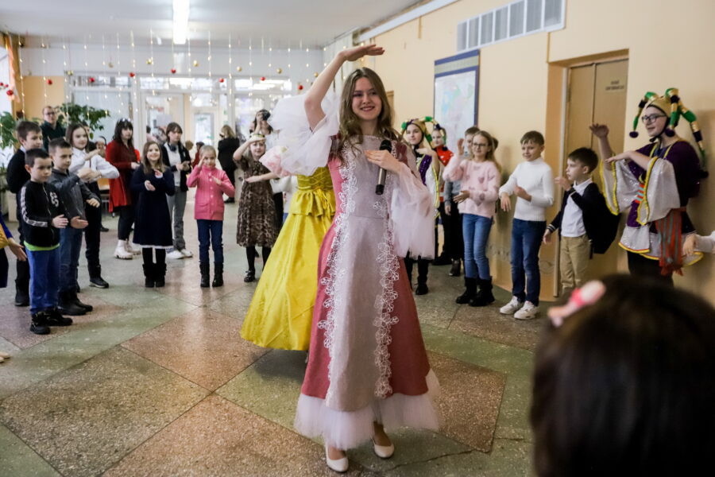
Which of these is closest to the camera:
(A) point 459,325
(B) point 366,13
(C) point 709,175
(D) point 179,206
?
(C) point 709,175

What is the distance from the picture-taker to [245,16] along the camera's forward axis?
8.29 metres

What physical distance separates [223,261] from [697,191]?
4.02 metres

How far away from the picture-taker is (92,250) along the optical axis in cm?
479

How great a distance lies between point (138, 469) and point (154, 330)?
5.51 feet

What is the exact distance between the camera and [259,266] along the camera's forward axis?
5551 mm

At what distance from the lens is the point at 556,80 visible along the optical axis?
15.2ft

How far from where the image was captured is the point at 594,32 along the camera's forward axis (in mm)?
4129

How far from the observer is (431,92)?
6.32 meters

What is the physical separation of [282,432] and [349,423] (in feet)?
1.71

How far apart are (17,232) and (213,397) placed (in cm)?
593

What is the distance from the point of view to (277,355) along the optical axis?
339cm

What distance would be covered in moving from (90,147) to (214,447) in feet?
20.3

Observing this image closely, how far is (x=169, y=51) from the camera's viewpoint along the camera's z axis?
36.4 feet

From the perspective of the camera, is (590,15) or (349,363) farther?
(590,15)

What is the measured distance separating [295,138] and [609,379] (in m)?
1.82

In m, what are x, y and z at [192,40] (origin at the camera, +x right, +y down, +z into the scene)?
(-3.13, -3.77, 10.47)

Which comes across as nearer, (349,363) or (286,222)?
(349,363)

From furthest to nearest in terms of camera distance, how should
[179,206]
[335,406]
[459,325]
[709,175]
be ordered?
[179,206], [459,325], [709,175], [335,406]

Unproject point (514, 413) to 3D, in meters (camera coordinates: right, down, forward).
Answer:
(0.77, 0.86, 2.70)

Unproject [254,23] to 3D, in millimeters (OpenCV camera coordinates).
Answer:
(-1648, -3442, 8820)

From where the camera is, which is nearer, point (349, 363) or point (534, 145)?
point (349, 363)

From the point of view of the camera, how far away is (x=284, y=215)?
5309 millimetres
